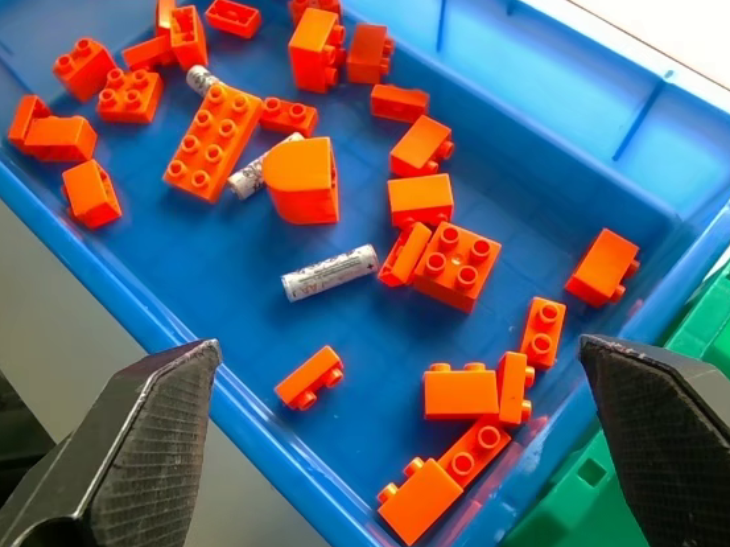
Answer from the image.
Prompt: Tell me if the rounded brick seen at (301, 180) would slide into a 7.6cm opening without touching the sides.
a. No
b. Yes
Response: b. Yes

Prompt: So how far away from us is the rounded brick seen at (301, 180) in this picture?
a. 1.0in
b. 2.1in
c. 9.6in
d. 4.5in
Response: c. 9.6in

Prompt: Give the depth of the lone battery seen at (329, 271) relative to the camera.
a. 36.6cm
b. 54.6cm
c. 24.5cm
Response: c. 24.5cm

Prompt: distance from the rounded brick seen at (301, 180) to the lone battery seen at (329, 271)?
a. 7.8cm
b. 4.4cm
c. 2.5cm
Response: b. 4.4cm

